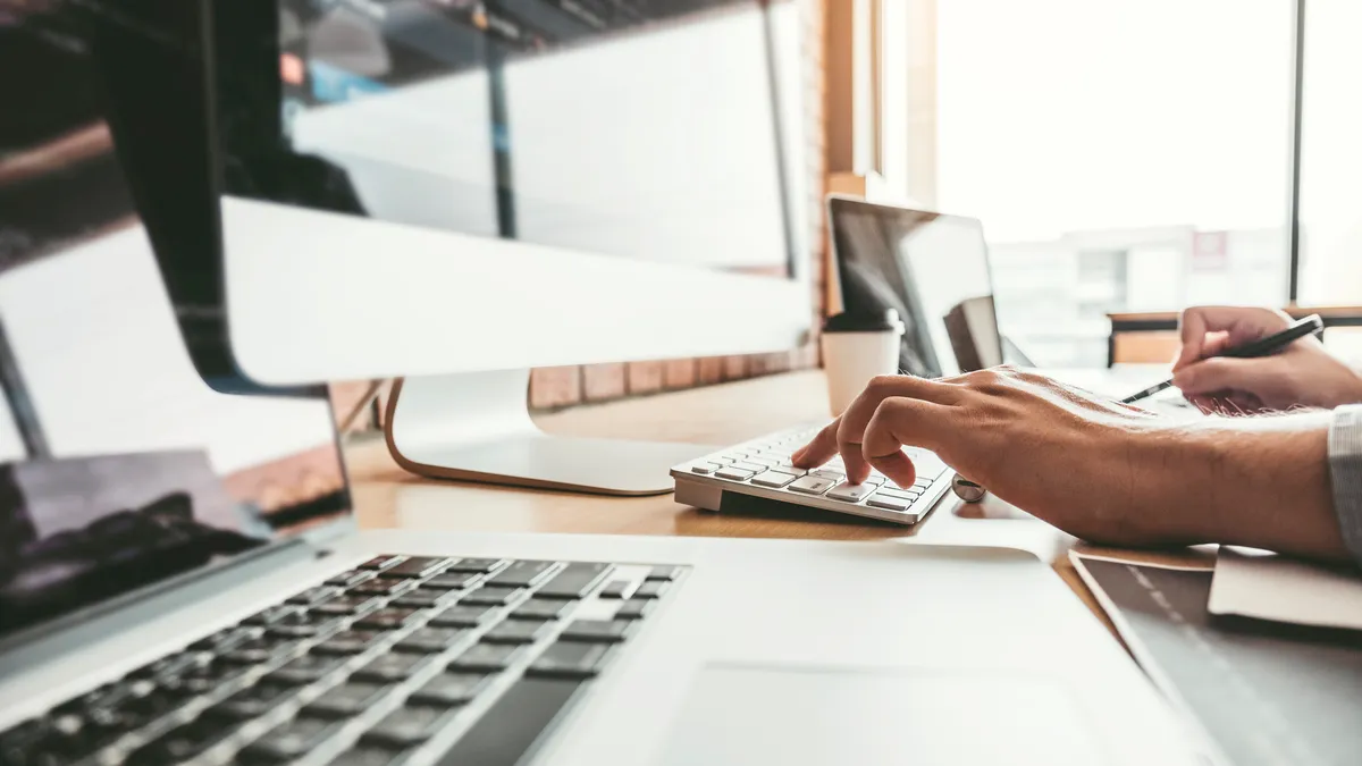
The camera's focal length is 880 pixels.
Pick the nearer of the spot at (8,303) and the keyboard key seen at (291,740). The keyboard key seen at (291,740) is closer.
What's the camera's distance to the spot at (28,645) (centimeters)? 21.7 centimeters.
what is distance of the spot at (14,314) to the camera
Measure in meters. Maybe 0.236 meters.
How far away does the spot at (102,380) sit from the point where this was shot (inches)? I'd estimate 10.0 inches.
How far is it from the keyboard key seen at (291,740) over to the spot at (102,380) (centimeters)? About 14.0 centimeters apart.
